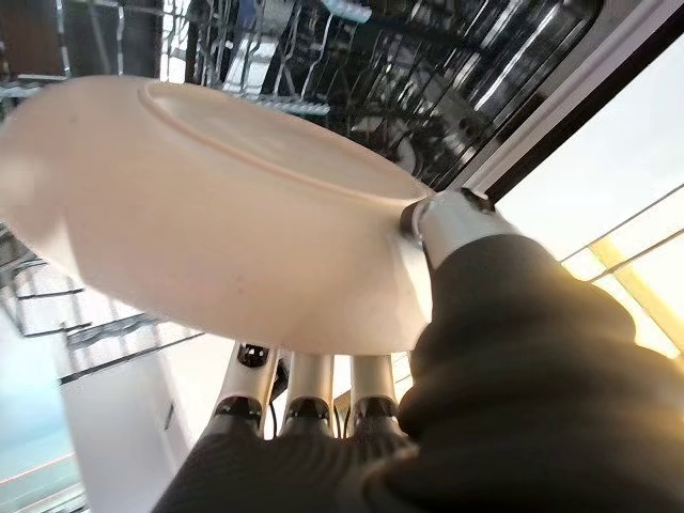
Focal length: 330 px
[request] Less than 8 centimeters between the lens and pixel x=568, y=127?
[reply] No
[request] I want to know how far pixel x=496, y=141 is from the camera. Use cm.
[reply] Approximately 22.4 centimeters
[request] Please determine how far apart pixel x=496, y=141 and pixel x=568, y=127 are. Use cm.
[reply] Approximately 4.0 centimeters
